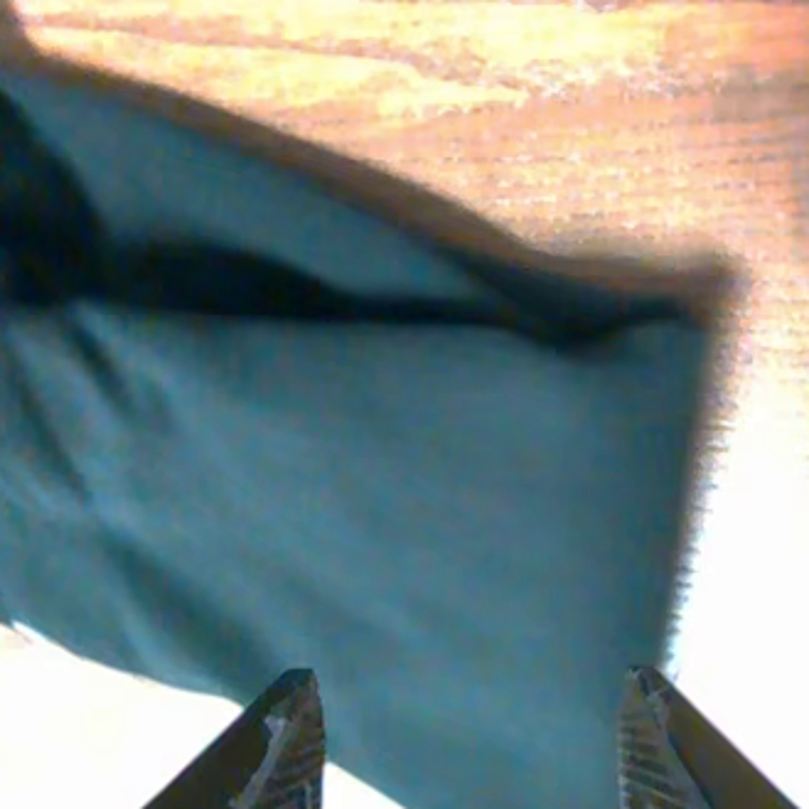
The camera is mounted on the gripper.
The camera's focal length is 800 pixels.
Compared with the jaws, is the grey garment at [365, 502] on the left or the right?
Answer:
left
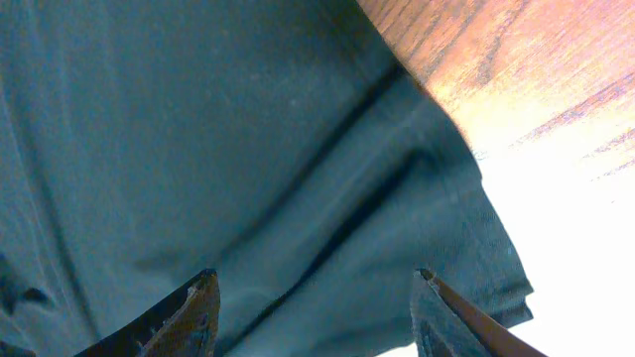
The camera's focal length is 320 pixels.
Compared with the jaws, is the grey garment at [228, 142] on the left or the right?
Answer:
left
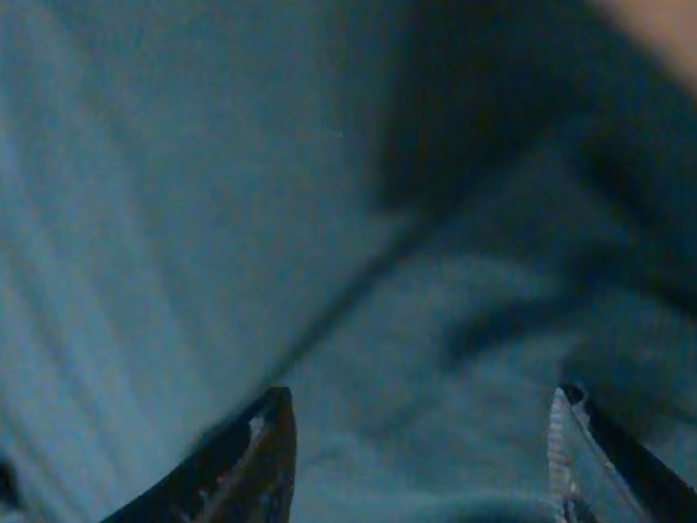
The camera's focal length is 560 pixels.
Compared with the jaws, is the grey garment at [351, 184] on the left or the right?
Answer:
left
